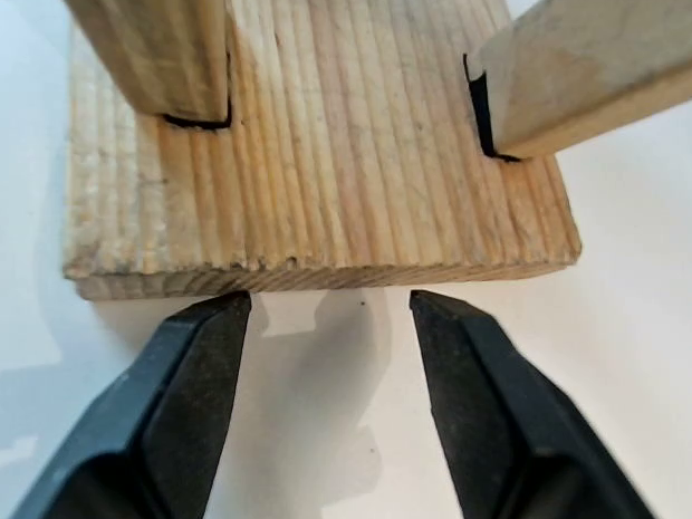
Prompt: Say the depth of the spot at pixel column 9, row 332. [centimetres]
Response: 8.3 centimetres, roughly.

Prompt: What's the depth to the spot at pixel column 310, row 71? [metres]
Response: Looks like 0.107 metres.

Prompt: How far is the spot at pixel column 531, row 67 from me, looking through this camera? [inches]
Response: 4.1 inches.

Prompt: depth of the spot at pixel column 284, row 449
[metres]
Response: Its depth is about 0.097 metres.

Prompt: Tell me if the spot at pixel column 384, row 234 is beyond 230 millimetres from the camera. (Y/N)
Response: N

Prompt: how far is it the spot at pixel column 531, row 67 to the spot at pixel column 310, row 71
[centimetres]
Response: They're about 6.5 centimetres apart.

